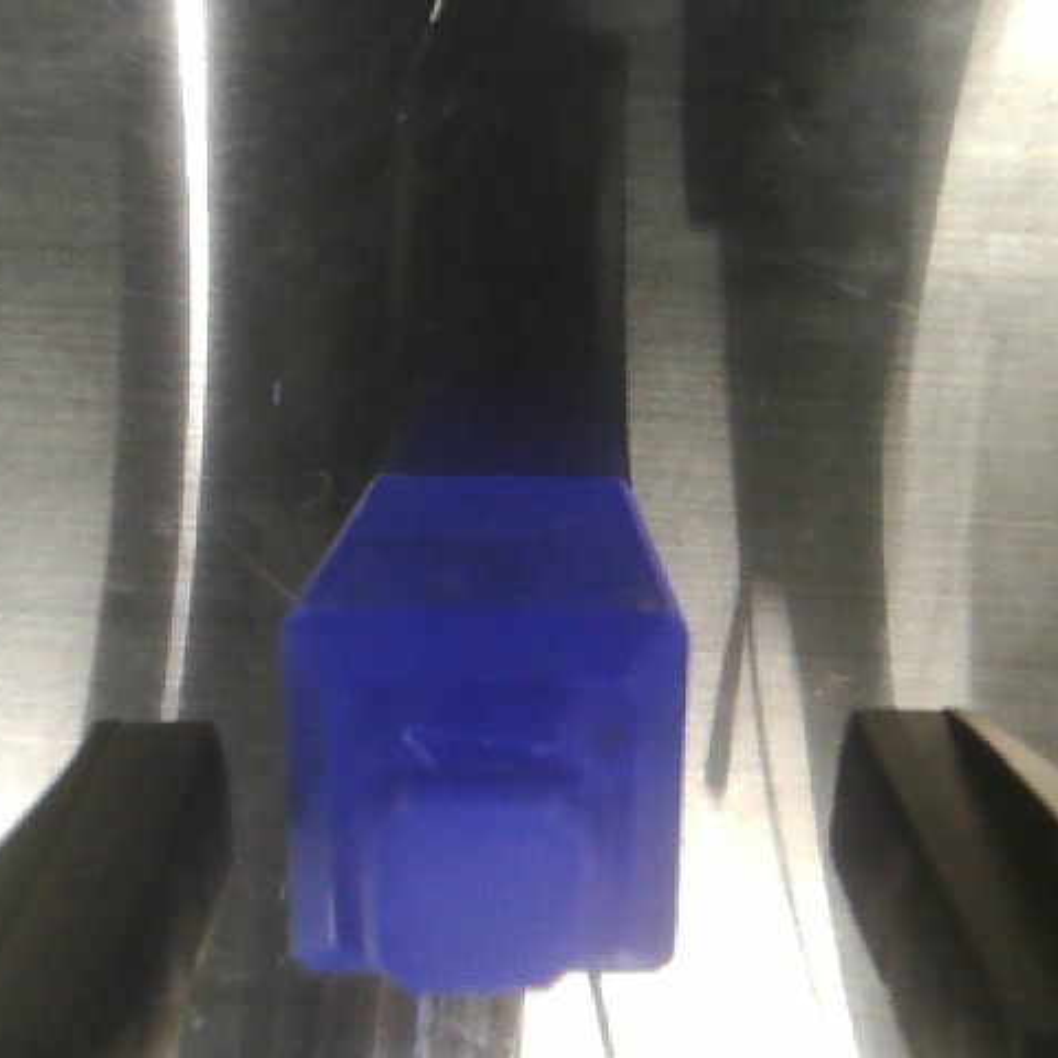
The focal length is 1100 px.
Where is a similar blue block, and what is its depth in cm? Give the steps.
Pixel: (483, 640)
Edge pixels: (290, 732), (683, 736)
Size in pixels = √((683 - 290)² + (736 - 732)²) = 393 px
True size ≈ 4.4 cm
Depth = focal length × true size / size in pixels = 1100 × 4.4 / 393 = 12.3 cm
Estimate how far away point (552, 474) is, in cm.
18.6
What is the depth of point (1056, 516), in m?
0.188
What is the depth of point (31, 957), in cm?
7.6
